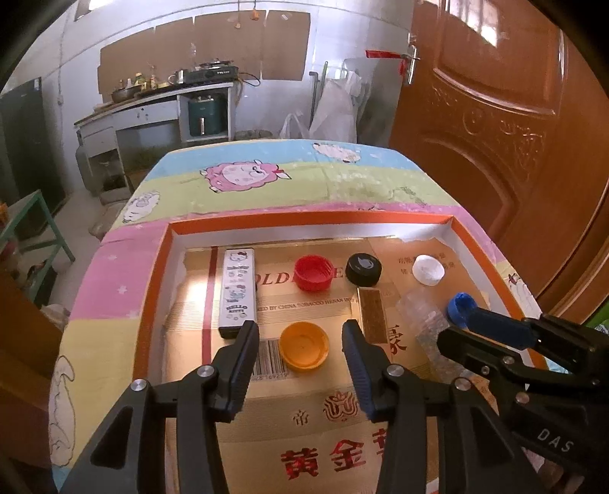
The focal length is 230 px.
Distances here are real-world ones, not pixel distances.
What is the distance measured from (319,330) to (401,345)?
6.3 centimetres

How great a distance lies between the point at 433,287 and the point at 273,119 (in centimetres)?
187.0

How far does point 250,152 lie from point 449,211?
35.5 centimetres

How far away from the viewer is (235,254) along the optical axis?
0.183 m

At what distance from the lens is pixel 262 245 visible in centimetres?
20.8

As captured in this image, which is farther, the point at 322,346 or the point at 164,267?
the point at 164,267

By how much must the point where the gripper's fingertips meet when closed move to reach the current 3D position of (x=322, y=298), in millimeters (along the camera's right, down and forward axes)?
(15, -10, 43)

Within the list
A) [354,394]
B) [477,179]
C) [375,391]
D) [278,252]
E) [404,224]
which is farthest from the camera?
[477,179]

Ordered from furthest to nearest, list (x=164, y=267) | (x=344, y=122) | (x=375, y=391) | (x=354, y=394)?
(x=344, y=122)
(x=164, y=267)
(x=354, y=394)
(x=375, y=391)

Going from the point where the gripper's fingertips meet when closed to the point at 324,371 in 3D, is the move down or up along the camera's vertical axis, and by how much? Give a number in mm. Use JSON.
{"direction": "down", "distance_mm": 31}

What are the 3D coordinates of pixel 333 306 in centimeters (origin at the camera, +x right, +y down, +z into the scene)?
(2.3, 3.0, 16.9)

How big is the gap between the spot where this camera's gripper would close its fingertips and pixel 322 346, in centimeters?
2.0

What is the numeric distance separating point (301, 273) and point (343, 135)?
4.151ft

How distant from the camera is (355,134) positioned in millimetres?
1178

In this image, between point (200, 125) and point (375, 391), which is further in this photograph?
point (200, 125)

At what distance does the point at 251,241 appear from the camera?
205 mm

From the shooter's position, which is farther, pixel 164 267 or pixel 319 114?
pixel 319 114

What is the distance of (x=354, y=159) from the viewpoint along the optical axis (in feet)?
1.315

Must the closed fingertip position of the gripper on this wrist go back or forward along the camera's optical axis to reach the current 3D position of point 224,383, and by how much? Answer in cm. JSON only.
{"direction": "back", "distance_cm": 5.8}

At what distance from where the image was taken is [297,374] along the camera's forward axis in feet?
0.433

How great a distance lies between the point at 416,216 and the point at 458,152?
557 millimetres

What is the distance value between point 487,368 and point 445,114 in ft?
2.613

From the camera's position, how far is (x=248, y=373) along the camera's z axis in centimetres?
9.0

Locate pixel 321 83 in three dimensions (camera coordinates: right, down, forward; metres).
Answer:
(0.150, -1.464, 1.444)

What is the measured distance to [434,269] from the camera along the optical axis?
0.190 meters

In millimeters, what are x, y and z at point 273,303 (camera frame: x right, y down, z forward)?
(-21, 28, 167)

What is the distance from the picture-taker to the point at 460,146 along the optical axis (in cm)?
51.8
